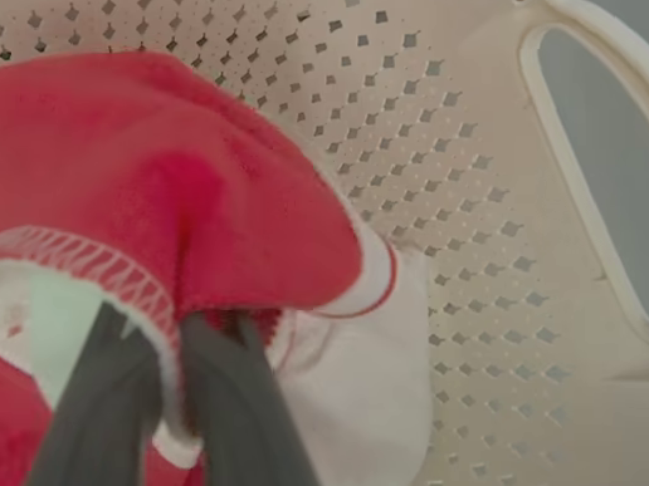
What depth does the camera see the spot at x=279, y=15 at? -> 19.3 centimetres
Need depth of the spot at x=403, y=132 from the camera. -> 22.1 centimetres
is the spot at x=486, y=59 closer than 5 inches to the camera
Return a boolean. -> False
